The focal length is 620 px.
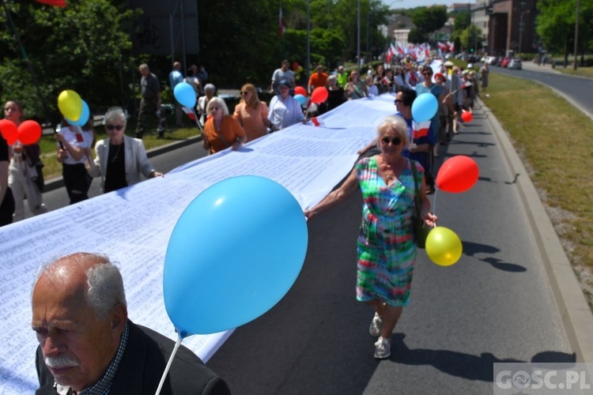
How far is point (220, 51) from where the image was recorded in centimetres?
2834

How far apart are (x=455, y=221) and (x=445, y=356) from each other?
13.2ft

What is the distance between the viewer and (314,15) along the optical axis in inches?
2960

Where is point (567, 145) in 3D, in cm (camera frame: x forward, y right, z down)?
(1482, 646, -124)

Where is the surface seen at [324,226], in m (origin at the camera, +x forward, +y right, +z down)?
(8.27, 0.37, 0.38)

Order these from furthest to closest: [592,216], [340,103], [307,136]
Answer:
[340,103] → [307,136] → [592,216]

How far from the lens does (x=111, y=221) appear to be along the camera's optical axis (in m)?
4.92

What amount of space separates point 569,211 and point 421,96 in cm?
306

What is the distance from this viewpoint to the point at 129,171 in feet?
18.6

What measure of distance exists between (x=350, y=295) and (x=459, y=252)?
188 cm

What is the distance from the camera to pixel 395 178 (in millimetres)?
4328

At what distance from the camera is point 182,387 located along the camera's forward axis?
196cm

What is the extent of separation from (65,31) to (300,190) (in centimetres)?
1323

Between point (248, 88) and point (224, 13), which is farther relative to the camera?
point (224, 13)

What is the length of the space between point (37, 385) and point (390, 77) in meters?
25.0

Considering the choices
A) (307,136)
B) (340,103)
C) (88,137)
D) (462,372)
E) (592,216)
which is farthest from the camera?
(340,103)

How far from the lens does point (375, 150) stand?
4641 mm

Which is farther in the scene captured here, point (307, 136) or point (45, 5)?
point (45, 5)

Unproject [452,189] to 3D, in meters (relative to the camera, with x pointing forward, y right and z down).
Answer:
(5.23, 1.32, -0.06)

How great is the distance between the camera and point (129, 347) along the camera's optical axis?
2.02 m

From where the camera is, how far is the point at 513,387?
4285mm

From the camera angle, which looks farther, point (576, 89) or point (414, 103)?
point (576, 89)

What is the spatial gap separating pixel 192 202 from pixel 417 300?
3.72 metres
